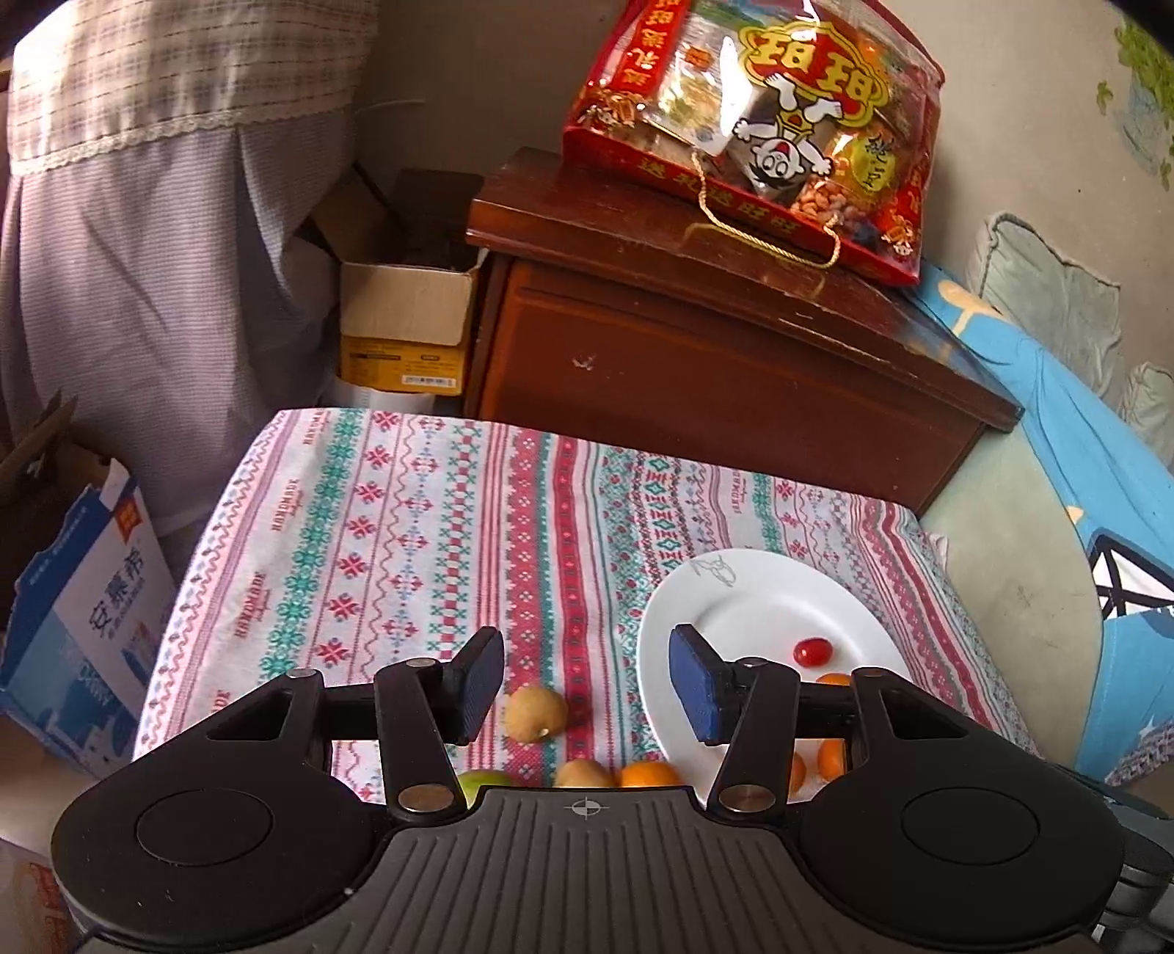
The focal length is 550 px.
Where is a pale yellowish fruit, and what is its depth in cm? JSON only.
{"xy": [536, 714], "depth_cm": 23.7}
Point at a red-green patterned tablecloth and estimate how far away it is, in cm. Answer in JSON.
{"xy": [412, 544], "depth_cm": 31.1}
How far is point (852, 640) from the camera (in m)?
0.345
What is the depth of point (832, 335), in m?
0.345
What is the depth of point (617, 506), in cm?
38.1
